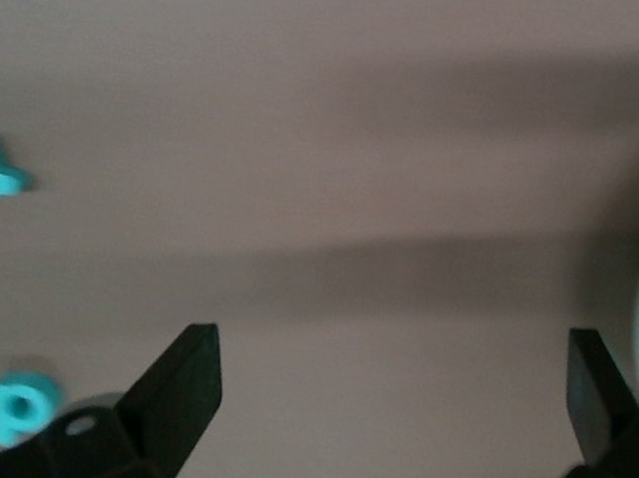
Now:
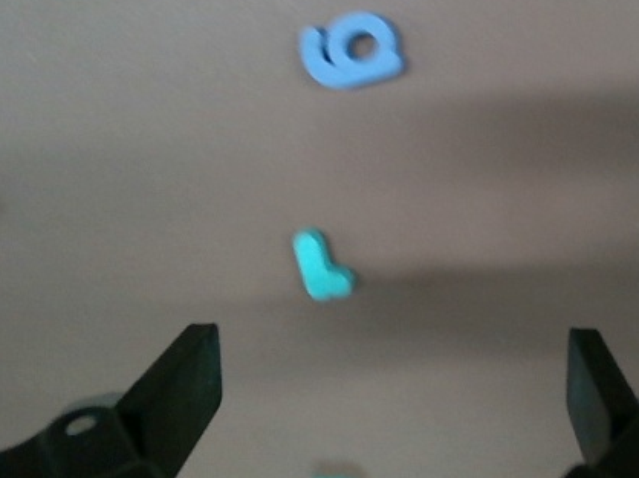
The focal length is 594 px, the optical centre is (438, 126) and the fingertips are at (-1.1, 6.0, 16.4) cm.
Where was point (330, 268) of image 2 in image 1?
[1, 169]
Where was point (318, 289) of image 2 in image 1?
out of view
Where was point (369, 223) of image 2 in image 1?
[39, 127]
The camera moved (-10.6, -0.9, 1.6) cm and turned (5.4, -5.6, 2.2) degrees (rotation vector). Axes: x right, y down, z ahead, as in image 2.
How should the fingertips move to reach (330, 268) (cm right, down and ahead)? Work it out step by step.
Same point in image 1: (1, 169)
Lens distortion: small
With the camera's turn undone = (1, 169) rotated by (-5.4, 5.6, -2.2) degrees = (83, 236)
Parallax in x = 83 - 330 = -247 px
Pixels from centre = 83 - 438 = -355 px
Depth = (focal length * move right - pixels from centre * move ahead) / parallax = (594 * (-10.6) - (-355) * 1.6) / (-247) = (-6296.4 - (-568)) / (-247) = -5728.4 / (-247) = 23.2 cm
Right of the camera = (x - centre x) * depth / focal length = (330 - 438) * 23.2 / 594 = -4.2 cm
Down from the camera = (y - centre y) * depth / focal length = (268 - 126) * 23.2 / 594 = 5.5 cm
From the fingertips = (right, down, depth) - fingertips = (-4.2, 5.5, 23.2) - (-1.1, 6.0, 16.4) = (-3.1, -0.5, 6.8) cm
Would the fingertips close on that exact spot? no
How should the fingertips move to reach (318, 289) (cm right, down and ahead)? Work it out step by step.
Same point in image 1: out of view, so can't triangulate
Estimated depth ~ 22.1 cm
Right of the camera = (x - centre x) * depth / focal length = (318 - 438) * 22.1 / 594 = -4.5 cm
Down from the camera = (y - centre y) * depth / focal length = (289 - 126) * 22.1 / 594 = 6.1 cm
From the fingertips = (right, down, depth) - fingertips = (-4.5, 6.1, 22.1) - (-1.1, 6.0, 16.4) = (-3.4, 0.1, 5.7) cm
Would the fingertips close on that exact spot? no
